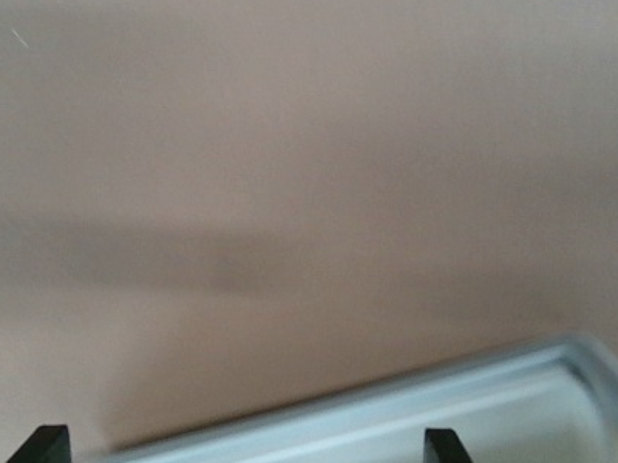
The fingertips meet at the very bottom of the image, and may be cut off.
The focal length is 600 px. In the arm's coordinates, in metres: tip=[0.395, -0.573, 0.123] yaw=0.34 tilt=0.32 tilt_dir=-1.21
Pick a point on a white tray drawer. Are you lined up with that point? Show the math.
White tray drawer: pixel (589, 375)
Where the gripper would land: (259, 254)
Error right in the image ≈ 0.155 m
Error up in the image ≈ -0.053 m
Image right, in the arm's axes = (cos(yaw), sin(yaw)) = (cos(0.34), sin(0.34)) = (0.943, 0.333)
Image up, in the arm's axes = (-sin(yaw), cos(yaw)) = (-0.333, 0.943)
Move = error right · image right + error up · image up = 0.155 · (0.943, 0.333) + (-0.053) · (-0.333, 0.943) = (0.164, 0.002) m
Target = tip + move = (0.395, -0.573) + (0.164, 0.002) = (0.559, -0.571) m
Distance to move = √(0.164² + 0.002²) = 0.164 m
Lined up (within 0.02 m)? 0.164 ≥ 0.02, so no
